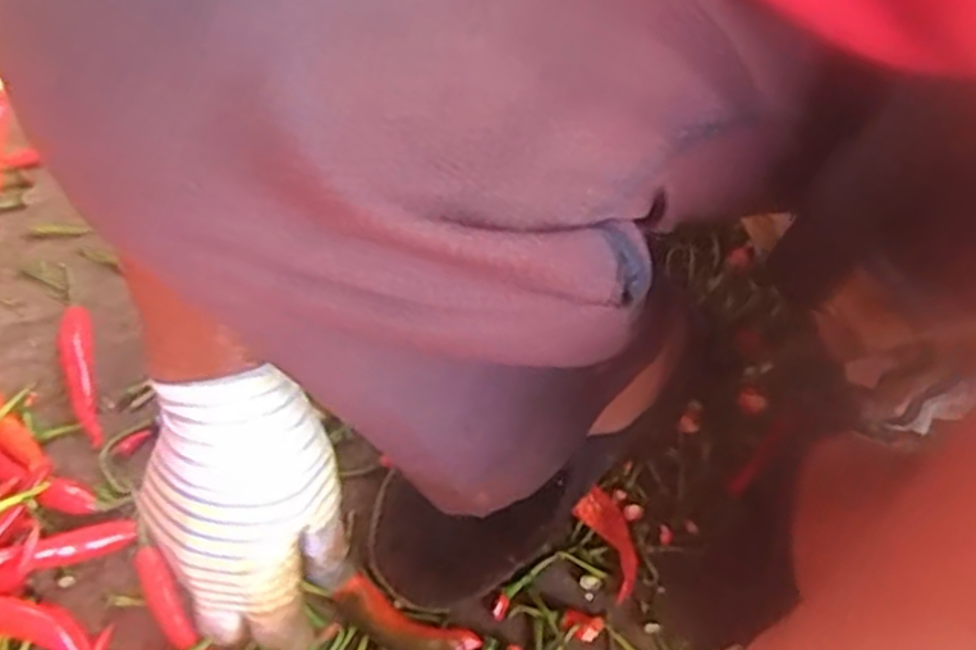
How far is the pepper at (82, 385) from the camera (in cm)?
57.6
